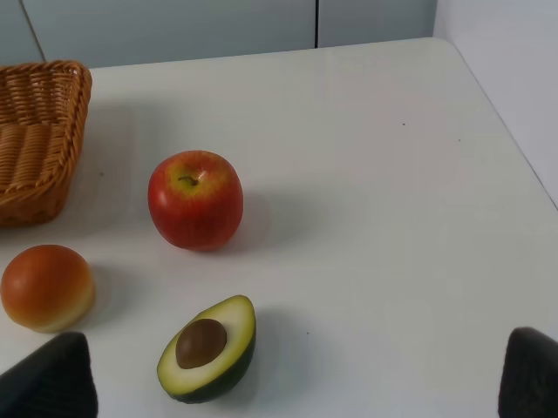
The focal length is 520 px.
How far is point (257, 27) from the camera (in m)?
0.79
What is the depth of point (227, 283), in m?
0.44
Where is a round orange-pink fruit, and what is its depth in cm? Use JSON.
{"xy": [44, 288], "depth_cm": 38.7}
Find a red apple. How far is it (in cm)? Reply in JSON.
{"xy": [194, 198], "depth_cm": 41.5}
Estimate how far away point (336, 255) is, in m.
0.46
